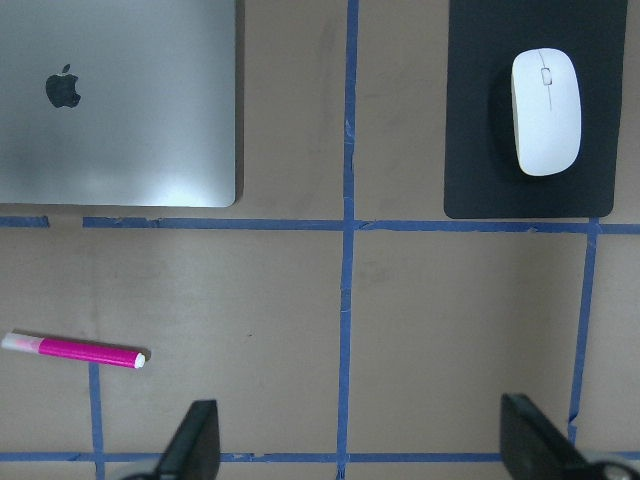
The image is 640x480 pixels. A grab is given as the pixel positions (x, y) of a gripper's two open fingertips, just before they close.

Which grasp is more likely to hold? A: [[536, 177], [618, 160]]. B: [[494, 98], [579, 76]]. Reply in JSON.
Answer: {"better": "B", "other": "finger_hits_object"}

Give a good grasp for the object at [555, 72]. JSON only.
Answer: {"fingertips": [[496, 118], [582, 108]]}

